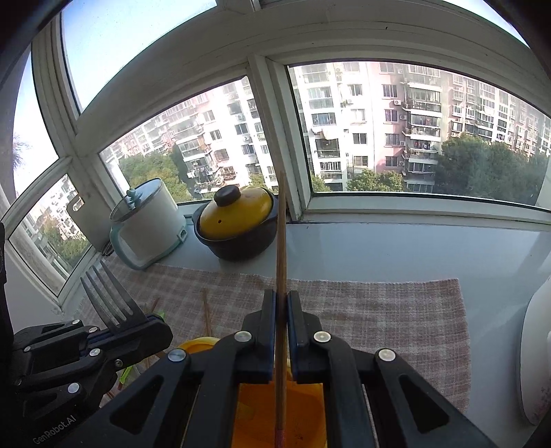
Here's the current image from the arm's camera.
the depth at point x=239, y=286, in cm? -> It's 36.0 cm away.
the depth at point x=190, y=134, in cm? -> It's 42.3 cm away.
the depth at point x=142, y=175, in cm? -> It's 55.7 cm away.
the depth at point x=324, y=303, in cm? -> It's 30.0 cm away.
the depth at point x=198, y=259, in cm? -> It's 44.1 cm away.
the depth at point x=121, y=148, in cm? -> It's 48.7 cm away.
